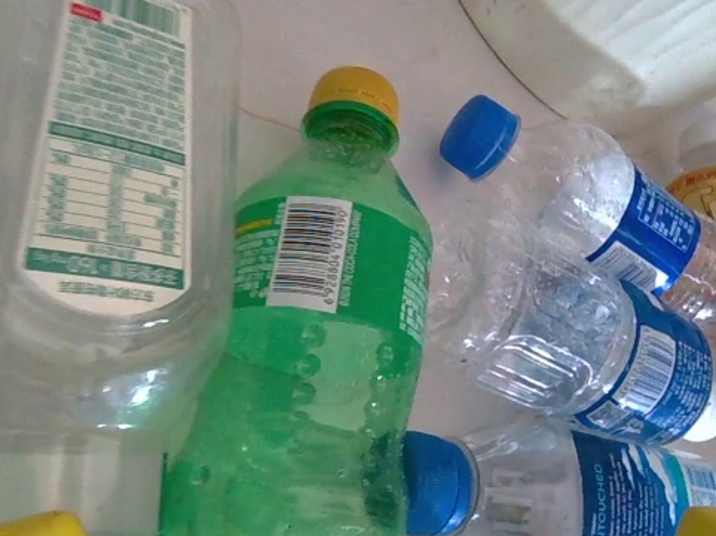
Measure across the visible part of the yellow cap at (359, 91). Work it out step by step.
Actual size: about 2.7 cm
Endpoints: (315, 85), (397, 97)
Size in the image = sqrt((397 - 315)^2 + (97 - 85)^2) = 83 px
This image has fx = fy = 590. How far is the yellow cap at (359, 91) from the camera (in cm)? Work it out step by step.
Depth = focal length * actual size / size in the image = 590 * 2.7 / 83 = 19.2 cm
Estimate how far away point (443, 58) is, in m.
0.277
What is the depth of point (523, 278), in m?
0.185
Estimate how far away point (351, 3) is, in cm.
25.2
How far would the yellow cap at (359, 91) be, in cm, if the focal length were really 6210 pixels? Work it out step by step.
Depth = focal length * actual size / size in the image = 6210 * 2.7 / 83 = 202.0 cm
